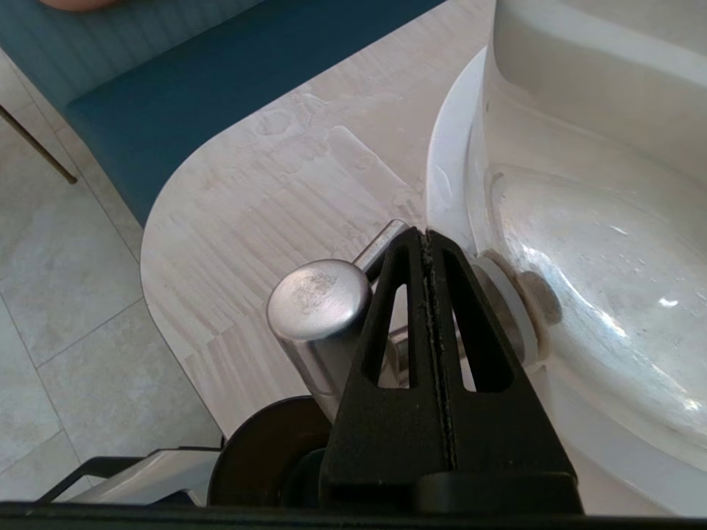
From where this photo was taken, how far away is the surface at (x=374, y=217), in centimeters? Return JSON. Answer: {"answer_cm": 43.0}
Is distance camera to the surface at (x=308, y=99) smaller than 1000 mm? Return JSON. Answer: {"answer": true}
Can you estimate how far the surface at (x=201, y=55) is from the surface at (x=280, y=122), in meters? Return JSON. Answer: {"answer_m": 0.642}
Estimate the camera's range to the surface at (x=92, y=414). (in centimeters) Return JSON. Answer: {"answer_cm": 115.1}
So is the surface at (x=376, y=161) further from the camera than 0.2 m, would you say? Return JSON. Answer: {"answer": true}
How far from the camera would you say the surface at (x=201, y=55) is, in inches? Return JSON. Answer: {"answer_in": 39.7}
